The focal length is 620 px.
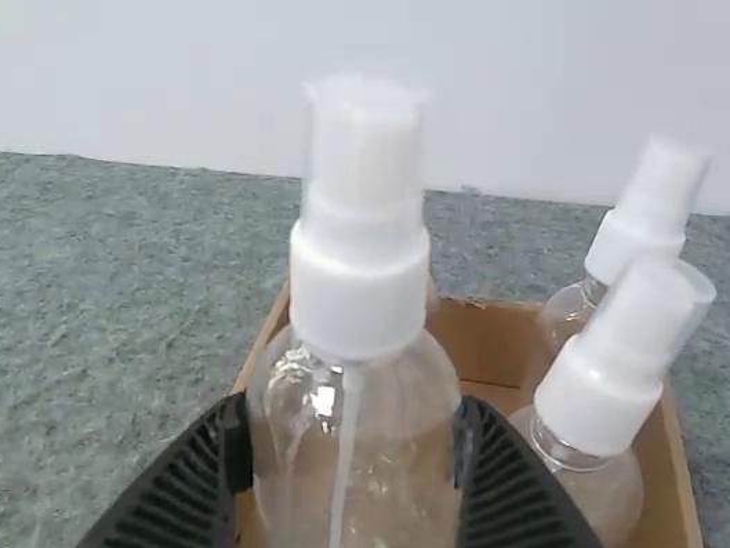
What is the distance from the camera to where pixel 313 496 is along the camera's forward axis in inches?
5.09

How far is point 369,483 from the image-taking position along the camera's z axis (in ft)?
0.422

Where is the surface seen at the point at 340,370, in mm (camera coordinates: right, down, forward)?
(-5, 18, 117)

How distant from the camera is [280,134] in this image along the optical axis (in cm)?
44.0

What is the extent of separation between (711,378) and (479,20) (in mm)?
233

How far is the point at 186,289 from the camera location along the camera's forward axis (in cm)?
34.6

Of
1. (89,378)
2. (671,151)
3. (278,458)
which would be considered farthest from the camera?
(89,378)

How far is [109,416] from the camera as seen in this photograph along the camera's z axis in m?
0.276

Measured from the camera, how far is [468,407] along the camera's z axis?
5.08 inches

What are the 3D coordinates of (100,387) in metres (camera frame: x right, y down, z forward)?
(-0.122, 0.052, 0.289)

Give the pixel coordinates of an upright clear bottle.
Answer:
(393,378)

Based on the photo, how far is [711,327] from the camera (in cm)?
32.5

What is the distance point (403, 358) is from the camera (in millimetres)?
119

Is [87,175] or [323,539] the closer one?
[323,539]

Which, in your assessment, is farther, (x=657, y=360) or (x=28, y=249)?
(x=28, y=249)

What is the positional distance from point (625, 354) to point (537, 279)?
241 millimetres

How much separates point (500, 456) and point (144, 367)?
0.750 ft

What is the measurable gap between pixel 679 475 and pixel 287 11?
32.8 centimetres
